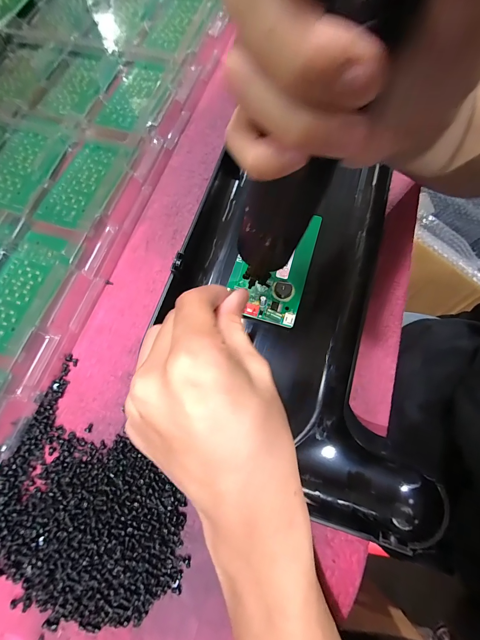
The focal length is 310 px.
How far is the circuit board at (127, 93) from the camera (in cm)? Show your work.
Edges: (153, 65), (113, 128)
Actual size ≈ 7.9 cm
Apparent size = sqrt((153 - 113)^2 + (128 - 65)^2) = 75 px
Distance from the camera = focal length * actual size / apparent size = 310 * 7.9 / 75 = 32.7 cm
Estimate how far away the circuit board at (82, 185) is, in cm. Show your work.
Edges: (112, 145), (57, 225)
Actual size ≈ 8.9 cm
Apparent size = sqrt((112 - 57)^2 + (225 - 145)^2) = 97 px
Distance from the camera = focal length * actual size / apparent size = 310 * 8.9 / 97 = 28.4 cm
